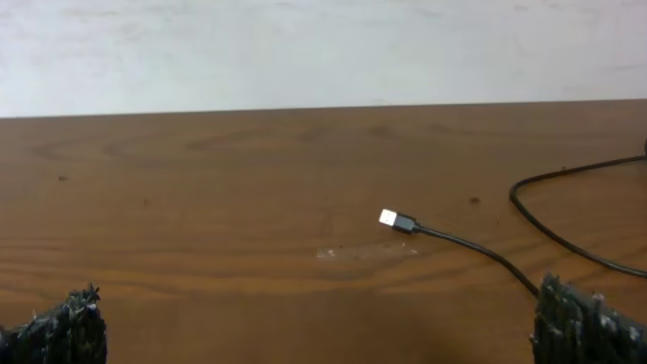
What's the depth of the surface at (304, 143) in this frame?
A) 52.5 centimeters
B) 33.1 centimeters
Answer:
A
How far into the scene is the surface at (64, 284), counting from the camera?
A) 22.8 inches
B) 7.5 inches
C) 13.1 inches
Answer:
C
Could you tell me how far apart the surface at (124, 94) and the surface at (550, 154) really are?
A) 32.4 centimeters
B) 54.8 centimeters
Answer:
B
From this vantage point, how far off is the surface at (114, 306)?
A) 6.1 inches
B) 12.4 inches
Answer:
B
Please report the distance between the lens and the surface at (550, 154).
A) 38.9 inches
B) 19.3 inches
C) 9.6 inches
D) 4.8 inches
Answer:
B
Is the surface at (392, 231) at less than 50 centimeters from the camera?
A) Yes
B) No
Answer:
A
